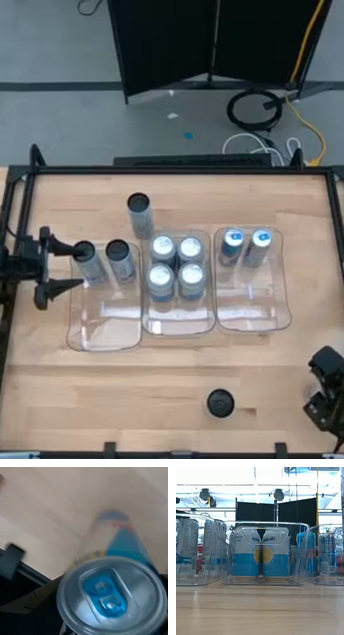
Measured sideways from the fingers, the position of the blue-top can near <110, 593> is 6mm to the left.
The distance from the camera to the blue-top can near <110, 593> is 89mm.
